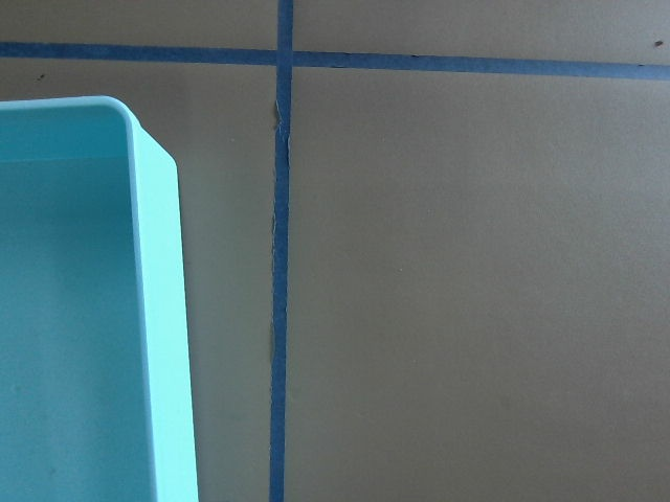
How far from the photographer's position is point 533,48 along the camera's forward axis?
34.1 centimetres

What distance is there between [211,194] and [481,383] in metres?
0.235

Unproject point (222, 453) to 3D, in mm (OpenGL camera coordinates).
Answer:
(-80, -145, -343)

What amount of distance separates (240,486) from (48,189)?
244mm

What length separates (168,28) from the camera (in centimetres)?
32.7

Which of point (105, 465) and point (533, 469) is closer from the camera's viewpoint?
point (105, 465)

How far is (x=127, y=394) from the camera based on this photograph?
33.1 centimetres

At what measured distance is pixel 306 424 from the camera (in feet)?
1.134

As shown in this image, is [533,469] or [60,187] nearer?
[60,187]

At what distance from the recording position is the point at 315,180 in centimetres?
33.8

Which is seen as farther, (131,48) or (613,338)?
(613,338)

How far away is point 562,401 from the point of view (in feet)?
1.166

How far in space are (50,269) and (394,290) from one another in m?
0.235

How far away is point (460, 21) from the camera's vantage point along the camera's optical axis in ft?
1.108

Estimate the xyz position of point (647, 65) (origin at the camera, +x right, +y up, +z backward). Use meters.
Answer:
(0.225, 0.133, -0.346)

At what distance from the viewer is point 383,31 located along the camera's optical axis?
0.335 metres

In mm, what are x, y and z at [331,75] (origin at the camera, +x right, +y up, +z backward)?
(-3, 120, -335)

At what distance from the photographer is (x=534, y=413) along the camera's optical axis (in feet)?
1.164

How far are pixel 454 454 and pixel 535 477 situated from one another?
0.210 ft

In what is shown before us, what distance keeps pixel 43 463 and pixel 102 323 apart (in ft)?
0.346

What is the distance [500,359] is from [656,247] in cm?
14.1
